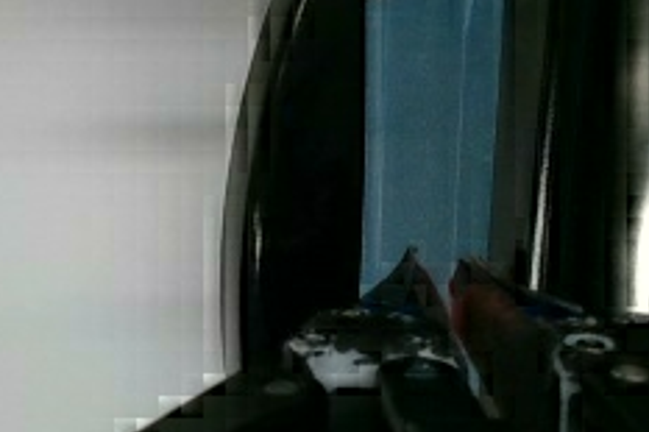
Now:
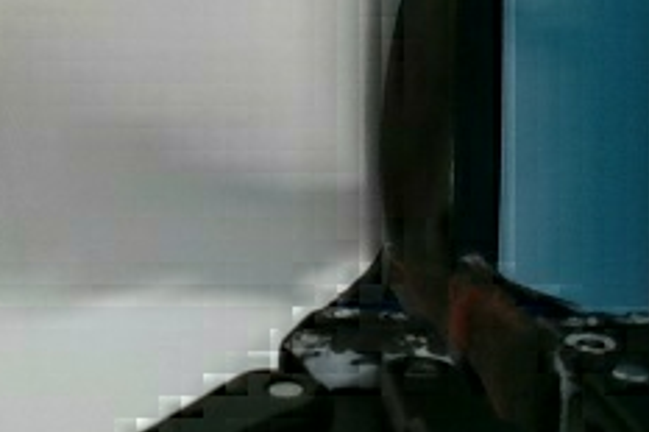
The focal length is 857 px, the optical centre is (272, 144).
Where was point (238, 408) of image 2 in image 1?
on the gripper
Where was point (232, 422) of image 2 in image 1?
on the gripper
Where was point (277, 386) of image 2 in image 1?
on the gripper
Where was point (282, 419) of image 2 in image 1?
on the gripper
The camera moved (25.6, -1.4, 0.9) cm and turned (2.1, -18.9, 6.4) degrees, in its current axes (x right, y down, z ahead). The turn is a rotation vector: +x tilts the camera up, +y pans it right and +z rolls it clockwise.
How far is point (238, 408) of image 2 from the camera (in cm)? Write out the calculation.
In image 1: it moves with the camera, so can't triangulate
Depth ≈ 10.2 cm
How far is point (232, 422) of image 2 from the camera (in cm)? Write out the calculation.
In image 1: it moves with the camera, so can't triangulate
Depth ≈ 9.8 cm
